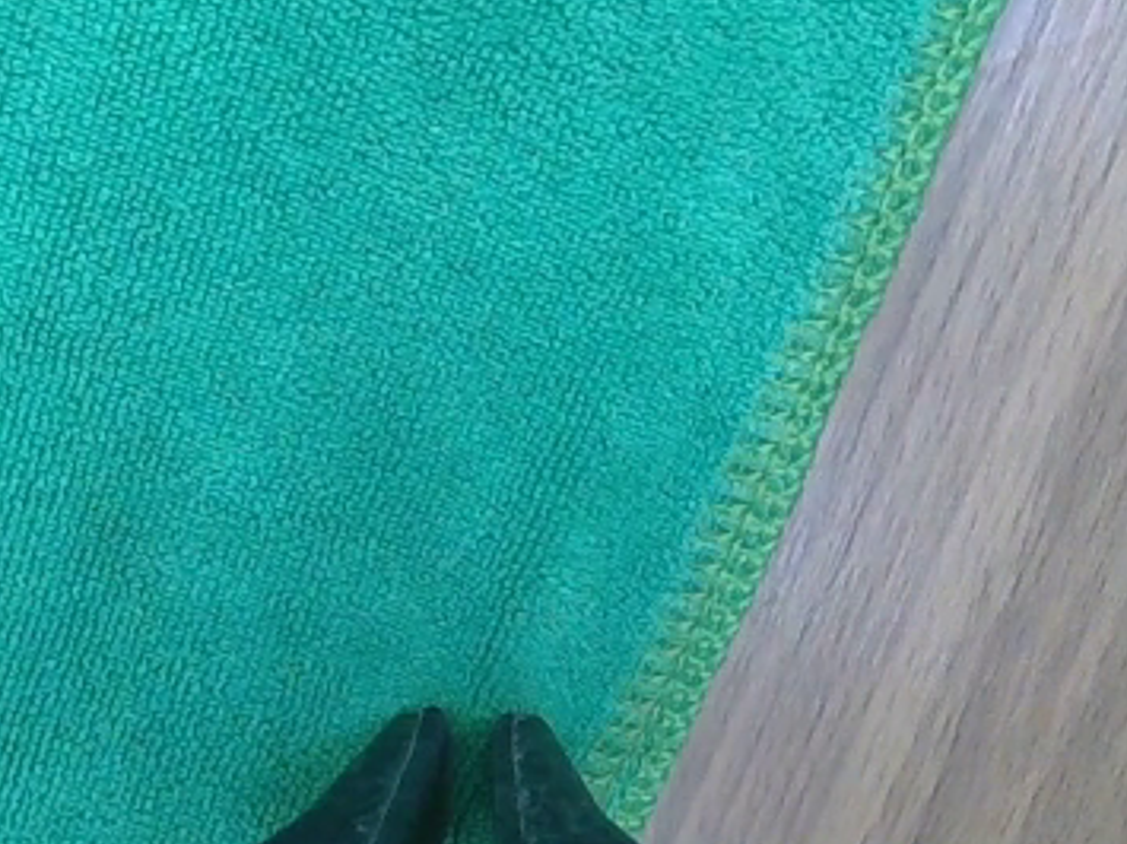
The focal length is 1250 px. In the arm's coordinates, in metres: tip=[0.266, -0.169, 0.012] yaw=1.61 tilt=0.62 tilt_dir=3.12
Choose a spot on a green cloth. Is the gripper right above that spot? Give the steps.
Green cloth: at (134, 309)
Spot straight below the gripper: (465, 733)
Error right in the image ≈ -0.034 m
Error up in the image ≈ 0.050 m
Image right, in the arm's axes = (cos(yaw), sin(yaw)) = (cos(1.61), sin(1.61)) = (-0.039, 0.999)
Image up, in the arm's axes = (-sin(yaw), cos(yaw)) = (-0.999, -0.039)
Move = error right · image right + error up · image up = -0.034 · (-0.039, 0.999) + 0.050 · (-0.999, -0.039) = (-0.049, -0.036) m
Target = tip + move = (0.266, -0.169) + (-0.049, -0.036) = (0.217, -0.205) m
Distance to move = √((-0.049)² + (-0.036)²) = 0.061 m
Lined up (within 0.02 m)? 0.061 ≥ 0.02, so no
